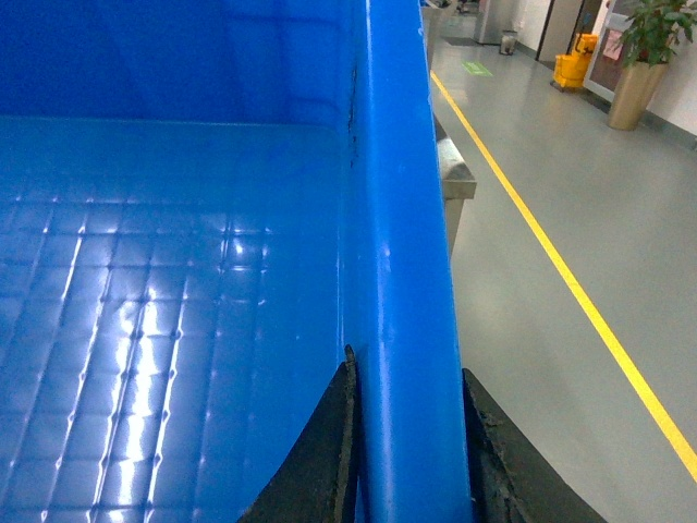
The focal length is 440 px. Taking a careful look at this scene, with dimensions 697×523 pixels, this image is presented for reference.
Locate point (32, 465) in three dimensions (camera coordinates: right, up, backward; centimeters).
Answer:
(-14.9, -8.9, -20.1)

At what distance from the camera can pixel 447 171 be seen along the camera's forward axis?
536 millimetres

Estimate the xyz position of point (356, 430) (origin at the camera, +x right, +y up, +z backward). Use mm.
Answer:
(0, -28, -77)

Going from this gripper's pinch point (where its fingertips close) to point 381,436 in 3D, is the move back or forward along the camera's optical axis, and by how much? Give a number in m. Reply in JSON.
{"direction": "back", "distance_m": 0.030}

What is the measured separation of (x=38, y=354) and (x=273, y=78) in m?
0.199

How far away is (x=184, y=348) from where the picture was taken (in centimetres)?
22.7

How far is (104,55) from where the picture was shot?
27.4 cm

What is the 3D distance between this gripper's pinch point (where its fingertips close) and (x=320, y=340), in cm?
13.2

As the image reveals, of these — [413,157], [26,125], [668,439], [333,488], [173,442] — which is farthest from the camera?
[668,439]

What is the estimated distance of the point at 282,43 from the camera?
0.256 meters

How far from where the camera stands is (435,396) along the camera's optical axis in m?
0.072

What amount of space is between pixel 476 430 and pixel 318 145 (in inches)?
8.99

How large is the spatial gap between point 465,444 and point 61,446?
0.704ft

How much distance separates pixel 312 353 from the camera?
227 millimetres

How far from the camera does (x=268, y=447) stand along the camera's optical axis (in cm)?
20.6

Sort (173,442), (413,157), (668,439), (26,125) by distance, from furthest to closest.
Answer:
(668,439), (26,125), (173,442), (413,157)

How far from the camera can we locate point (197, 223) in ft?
0.841

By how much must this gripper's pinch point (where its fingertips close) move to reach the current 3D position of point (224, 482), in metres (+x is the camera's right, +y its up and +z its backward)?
(-0.069, -0.074, -0.099)

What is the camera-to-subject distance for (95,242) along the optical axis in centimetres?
25.3

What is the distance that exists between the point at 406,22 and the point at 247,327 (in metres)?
0.166

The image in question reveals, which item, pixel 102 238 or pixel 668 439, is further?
pixel 668 439

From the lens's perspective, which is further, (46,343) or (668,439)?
(668,439)

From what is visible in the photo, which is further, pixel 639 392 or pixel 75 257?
pixel 639 392

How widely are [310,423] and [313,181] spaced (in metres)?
0.208

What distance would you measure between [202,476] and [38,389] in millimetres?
95

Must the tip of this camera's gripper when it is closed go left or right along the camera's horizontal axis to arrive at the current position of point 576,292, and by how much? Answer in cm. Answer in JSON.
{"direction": "right", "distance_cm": 91.6}

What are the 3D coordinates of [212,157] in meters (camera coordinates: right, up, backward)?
(-0.089, 0.071, -0.272)
